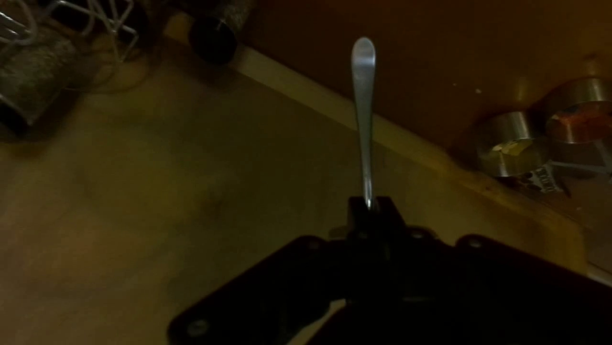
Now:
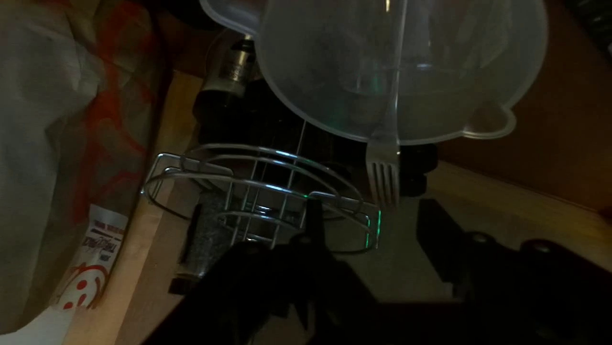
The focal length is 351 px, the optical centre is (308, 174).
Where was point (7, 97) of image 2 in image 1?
out of view
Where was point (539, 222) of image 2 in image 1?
[385, 145]
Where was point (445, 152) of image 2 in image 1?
[290, 54]
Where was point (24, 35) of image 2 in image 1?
out of view
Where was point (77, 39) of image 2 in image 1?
out of view
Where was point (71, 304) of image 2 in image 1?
out of view
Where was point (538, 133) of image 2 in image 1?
[365, 21]
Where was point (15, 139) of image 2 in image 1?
out of view
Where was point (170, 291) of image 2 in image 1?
out of view
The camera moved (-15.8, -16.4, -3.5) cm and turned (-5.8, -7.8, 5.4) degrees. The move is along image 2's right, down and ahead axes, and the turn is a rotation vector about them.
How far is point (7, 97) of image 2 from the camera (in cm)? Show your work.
Same point in image 1: out of view, so can't triangulate
Estimated depth ≈ 21.7 cm
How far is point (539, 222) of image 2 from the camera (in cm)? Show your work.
Same point in image 1: (385, 145)
Lens distortion: small
Without the rotation = (385, 145) rotated by (5.8, 7.8, -5.4) degrees = (433, 97)
Disparity in y = 97 - 222 = -125 px
Pixels from centre = 97 - 174 = -77 px
Depth = (focal length * move down - pixels from centre * move ahead) / disparity = (351 * (-16.4) - (-77) * (-3.5)) / (-125) = (-5756.4 - 269.5) / (-125) = -6025.9 / (-125) = 48.2 cm
